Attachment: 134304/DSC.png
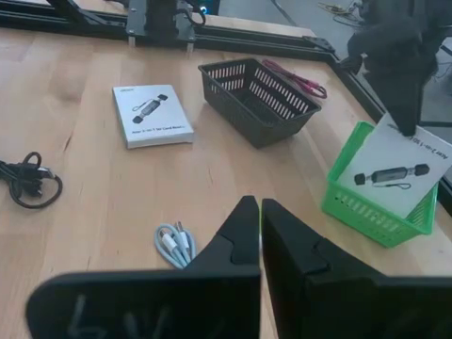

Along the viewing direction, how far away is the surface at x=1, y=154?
about 335 millimeters
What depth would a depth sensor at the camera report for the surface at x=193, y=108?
about 463 millimeters
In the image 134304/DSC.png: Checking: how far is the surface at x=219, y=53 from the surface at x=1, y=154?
about 421 millimeters
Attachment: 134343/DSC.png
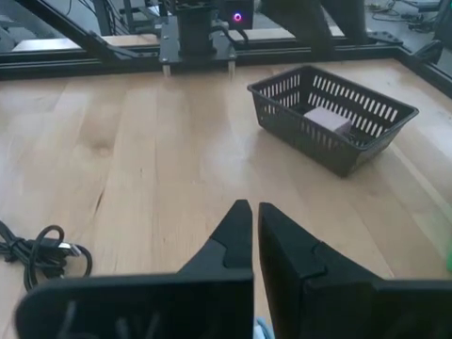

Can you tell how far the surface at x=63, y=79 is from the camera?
about 489 millimeters
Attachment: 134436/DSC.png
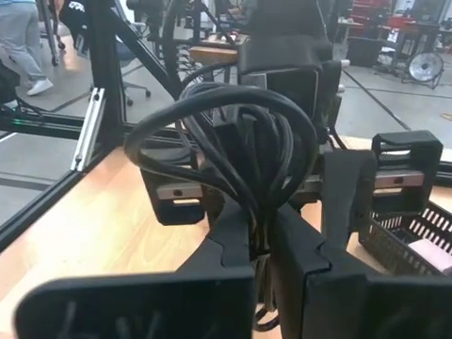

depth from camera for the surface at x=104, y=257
about 342 millimeters
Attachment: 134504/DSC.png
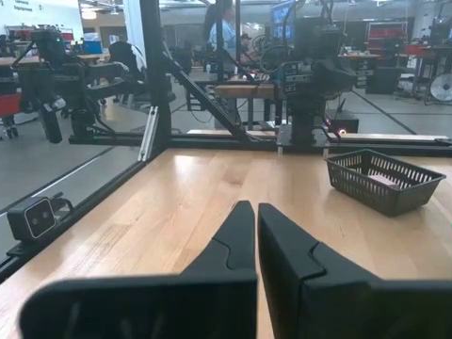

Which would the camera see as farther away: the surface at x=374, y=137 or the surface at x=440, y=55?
the surface at x=440, y=55
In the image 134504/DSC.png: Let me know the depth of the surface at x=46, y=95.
about 674 millimeters
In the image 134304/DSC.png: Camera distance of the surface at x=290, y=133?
about 437 millimeters
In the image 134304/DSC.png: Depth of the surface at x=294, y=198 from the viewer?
about 374 millimeters
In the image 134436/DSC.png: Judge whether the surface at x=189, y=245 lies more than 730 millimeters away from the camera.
no
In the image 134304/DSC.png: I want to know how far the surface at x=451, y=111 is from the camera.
about 2692 millimeters
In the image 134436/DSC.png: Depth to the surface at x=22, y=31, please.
about 2847 millimeters
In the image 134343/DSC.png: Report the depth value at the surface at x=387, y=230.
about 268 millimeters
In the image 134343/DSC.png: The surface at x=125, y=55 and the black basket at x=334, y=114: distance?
about 345 millimeters
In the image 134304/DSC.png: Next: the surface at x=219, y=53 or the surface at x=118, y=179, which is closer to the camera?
the surface at x=118, y=179
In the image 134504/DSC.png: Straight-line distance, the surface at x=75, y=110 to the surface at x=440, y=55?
about 4982 millimeters
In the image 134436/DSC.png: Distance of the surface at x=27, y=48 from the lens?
about 2958 millimeters
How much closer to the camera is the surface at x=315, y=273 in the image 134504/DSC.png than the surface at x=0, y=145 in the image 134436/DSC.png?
2023 millimeters
